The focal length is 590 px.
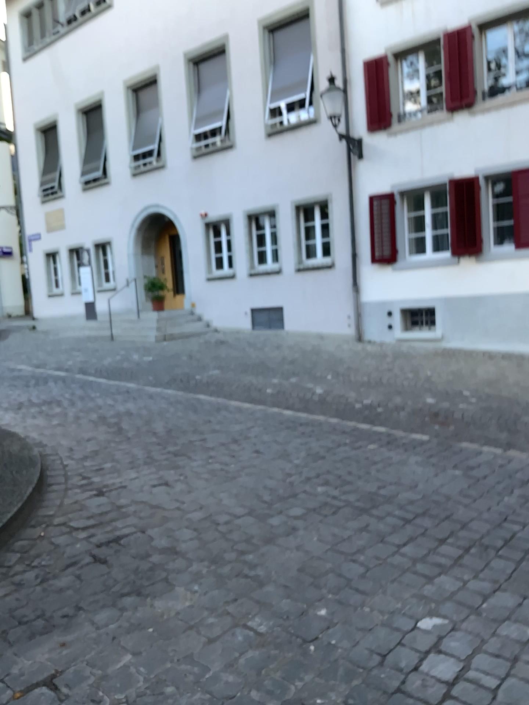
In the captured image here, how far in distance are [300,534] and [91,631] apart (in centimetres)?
125

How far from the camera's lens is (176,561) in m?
2.79

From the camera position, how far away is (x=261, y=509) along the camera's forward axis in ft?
11.5

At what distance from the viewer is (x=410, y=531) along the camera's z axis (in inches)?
126

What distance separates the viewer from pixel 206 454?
468 centimetres

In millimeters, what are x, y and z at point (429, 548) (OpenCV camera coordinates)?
(841, 1028, 3002)

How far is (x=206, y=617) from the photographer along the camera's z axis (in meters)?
2.33

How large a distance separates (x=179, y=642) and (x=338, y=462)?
2551mm

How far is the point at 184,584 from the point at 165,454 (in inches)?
83.6

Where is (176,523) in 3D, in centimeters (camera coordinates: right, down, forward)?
(-48, 98, 325)

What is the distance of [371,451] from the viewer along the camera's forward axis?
4891 mm

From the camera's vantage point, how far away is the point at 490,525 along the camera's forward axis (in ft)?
10.8

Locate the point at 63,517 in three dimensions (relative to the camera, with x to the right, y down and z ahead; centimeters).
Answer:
(-110, 95, 327)

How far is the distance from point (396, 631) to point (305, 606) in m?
0.37

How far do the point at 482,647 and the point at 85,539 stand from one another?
1897 millimetres

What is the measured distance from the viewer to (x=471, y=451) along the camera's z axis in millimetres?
4816

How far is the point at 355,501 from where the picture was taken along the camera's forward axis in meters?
3.67
